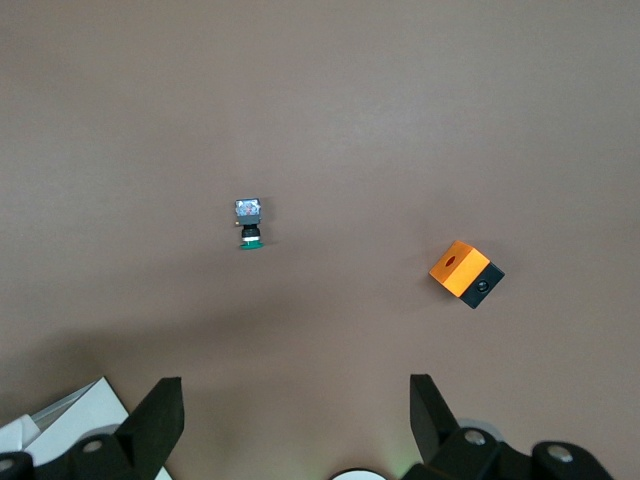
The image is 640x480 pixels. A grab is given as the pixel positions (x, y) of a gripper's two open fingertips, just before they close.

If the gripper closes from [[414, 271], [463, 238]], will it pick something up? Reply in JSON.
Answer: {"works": false, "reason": "slips"}

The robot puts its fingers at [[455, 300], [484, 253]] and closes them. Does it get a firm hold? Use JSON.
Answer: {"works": true}

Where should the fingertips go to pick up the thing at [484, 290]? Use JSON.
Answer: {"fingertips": [[449, 297], [484, 252]]}

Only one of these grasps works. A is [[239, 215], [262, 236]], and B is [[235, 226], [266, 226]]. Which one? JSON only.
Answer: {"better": "B", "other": "too_narrow"}

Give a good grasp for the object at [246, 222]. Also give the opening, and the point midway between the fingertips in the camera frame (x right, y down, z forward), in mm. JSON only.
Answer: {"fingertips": [[234, 223], [267, 222]], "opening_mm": 54, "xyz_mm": [-114, -30, 621]}

